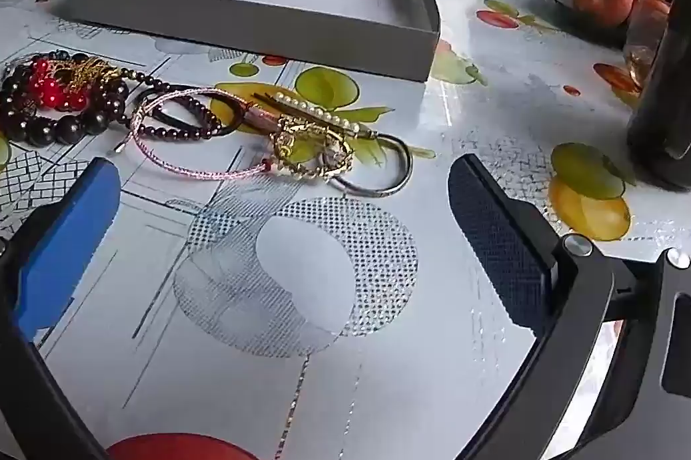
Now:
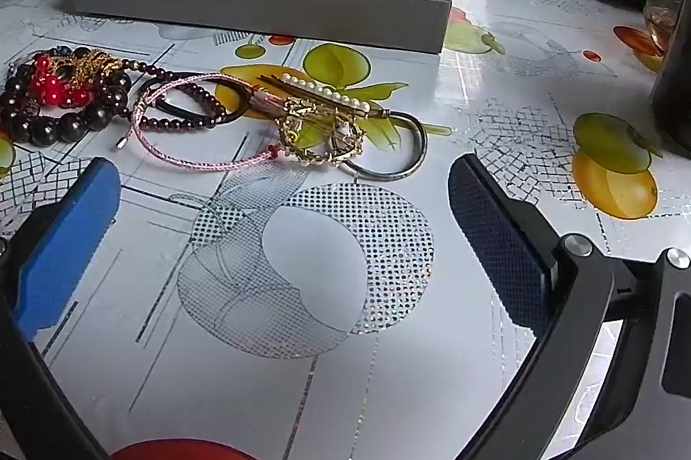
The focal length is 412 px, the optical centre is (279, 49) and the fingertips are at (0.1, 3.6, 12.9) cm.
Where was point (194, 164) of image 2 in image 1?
[191, 171]
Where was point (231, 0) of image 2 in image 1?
[226, 18]
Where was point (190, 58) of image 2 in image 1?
[186, 72]
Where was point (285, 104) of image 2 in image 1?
[279, 120]
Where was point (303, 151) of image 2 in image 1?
[296, 165]
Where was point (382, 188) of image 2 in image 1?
[369, 203]
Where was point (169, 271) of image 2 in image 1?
[166, 272]
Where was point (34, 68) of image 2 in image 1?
[32, 69]
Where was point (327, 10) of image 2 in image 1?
[319, 34]
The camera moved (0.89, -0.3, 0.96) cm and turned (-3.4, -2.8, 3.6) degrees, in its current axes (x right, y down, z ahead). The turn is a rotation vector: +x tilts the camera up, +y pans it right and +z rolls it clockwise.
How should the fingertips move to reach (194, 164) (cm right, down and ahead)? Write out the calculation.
In image 1: (191, 171)
Lens distortion: small
Corrected for the turn = (191, 171) rotated by (3.4, 2.8, -3.6) degrees = (220, 148)
Disparity in x = 220 − 194 = 26 px
Pixels from centre = 220 − 279 = -59 px
Depth = (focal length × move right − pixels from centre × move ahead) ÷ disparity = (412 × 0.89 − (-59) × 0.96) ÷ 26 = (366.68 − (-56.64)) ÷ 26 = 423.32 ÷ 26 = 16.3 cm
Right of the camera ≈ -3.5 cm
Down from the camera ≈ 4.7 cm
Offset = (right, down, depth) − fingertips = (-3.5, 4.7, 16.3) − (0.1, 3.6, 12.9) = (-3.6, 1.1, 3.4) cm
Would the fingertips close on that exact spot? no
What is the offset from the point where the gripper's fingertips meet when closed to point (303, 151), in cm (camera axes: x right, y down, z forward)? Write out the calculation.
In image 1: (296, 165)
Lens distortion: small
Corrected for the turn = (296, 165) rotated by (3.4, 2.8, -3.6) degrees = (322, 137)
Disparity in x = 322 − 303 = 19 px
Pixels from centre = 322 − 279 = 43 px
Depth = (focal length × move right − pixels from centre × move ahead) ÷ disparity = (412 × 0.89 − 43 × 0.96) ÷ 19 = (366.68 − 41.28) ÷ 19 = 325.4 ÷ 19 = 17.1 cm
Right of the camera = (x − centre x) × depth ÷ focal length = (303 − 279) × 17.1 ÷ 412 = 1.0 cm
Down from the camera = (y − centre y) × depth ÷ focal length = (151 − 49) × 17.1 ÷ 412 = 4.2 cm
Offset = (right, down, depth) − fingertips = (1.0, 4.2, 17.1) − (0.1, 3.6, 12.9) = (0.9, 0.6, 4.2) cm
Would the fingertips close on that exact spot? no
